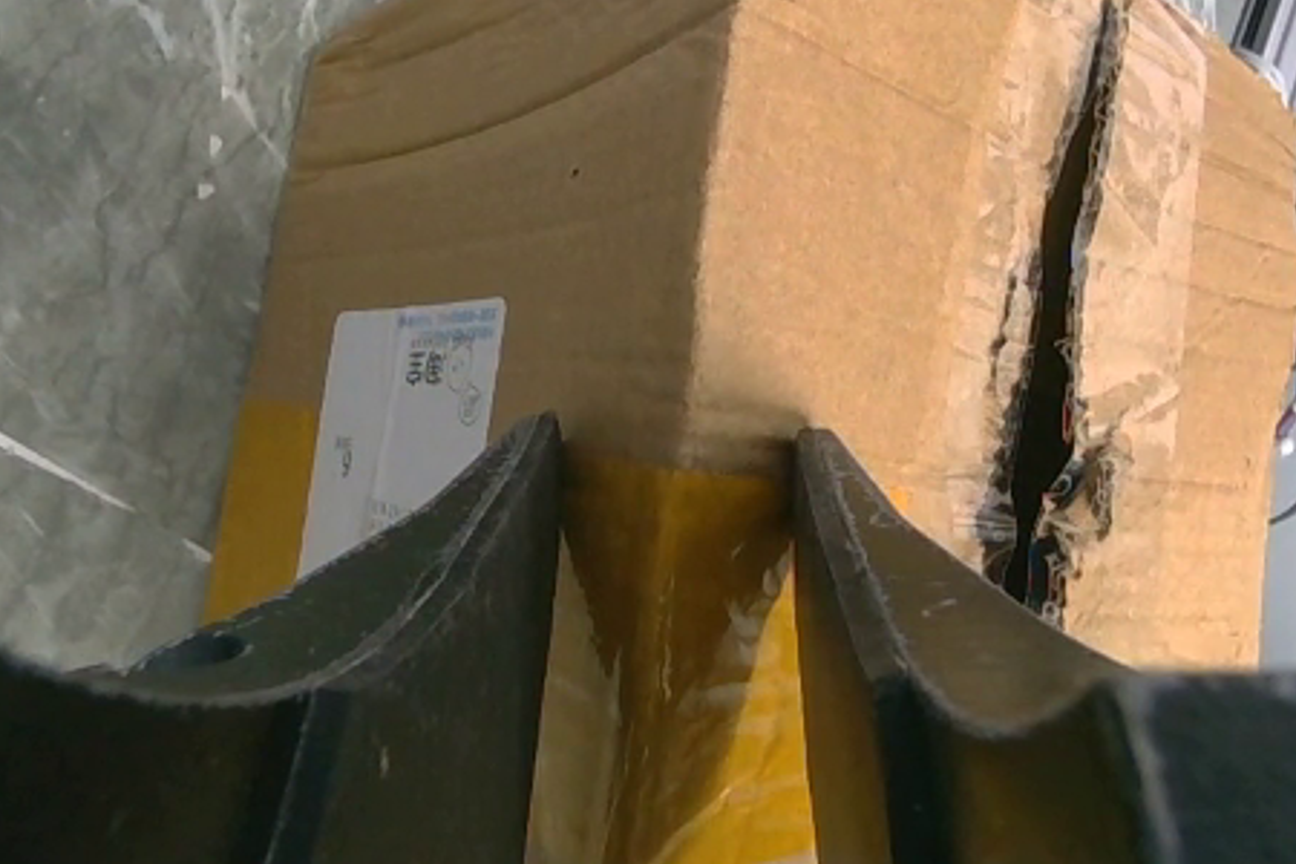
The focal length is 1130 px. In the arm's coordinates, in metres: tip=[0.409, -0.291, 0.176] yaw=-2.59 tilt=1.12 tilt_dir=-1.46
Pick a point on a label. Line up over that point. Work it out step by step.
Label: at (413, 372)
Going straight down, the gripper lands at: (680, 449)
Error right in the image ≈ -0.010 m
Error up in the image ≈ 0.011 m
Image right, in the arm's axes = (cos(yaw), sin(yaw)) = (cos(-2.59), sin(-2.59)) = (-0.852, -0.524)
Image up, in the arm's axes = (-sin(yaw), cos(yaw)) = (0.524, -0.852)
Move = error right × image right + error up × image up = -0.010 × (-0.852, -0.524) + 0.011 × (0.524, -0.852) = (0.014, -0.004) m
Goal = tip + move = (0.409, -0.291) + (0.014, -0.004) = (0.423, -0.295) m
Distance to move = √(0.014² + (-0.004)²) = 0.015 m
Lined up before the move (within 0.02 m)? 0.015 < 0.02, so yes
